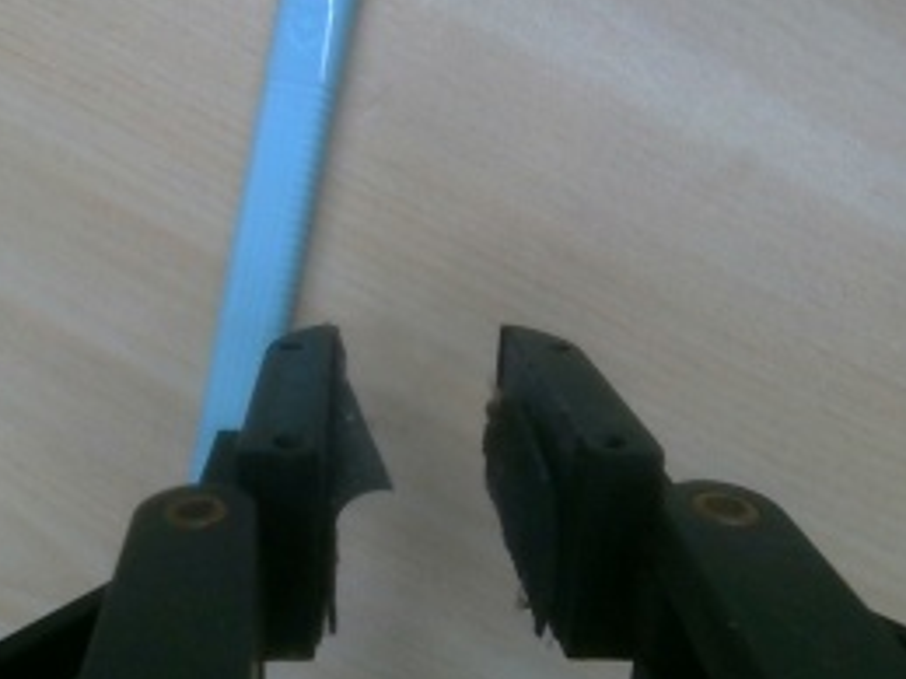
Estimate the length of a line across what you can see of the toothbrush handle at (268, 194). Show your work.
Actual span ~ 1.4 cm
Endpoints: (242, 189), (314, 205)
Span in the image = sqrt((314 - 242)**2 + (205 - 189)**2) = 74 px
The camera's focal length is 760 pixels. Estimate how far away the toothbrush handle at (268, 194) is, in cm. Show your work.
Distance = focal length * actual span / span in the image = 760 * 1.4 / 74 = 14.4 cm
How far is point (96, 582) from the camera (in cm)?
15.9
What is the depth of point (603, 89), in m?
0.13
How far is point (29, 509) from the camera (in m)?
0.16
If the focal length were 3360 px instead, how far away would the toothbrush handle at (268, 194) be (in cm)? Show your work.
Distance = focal length * actual span / span in the image = 3360 * 1.4 / 74 = 63.6 cm
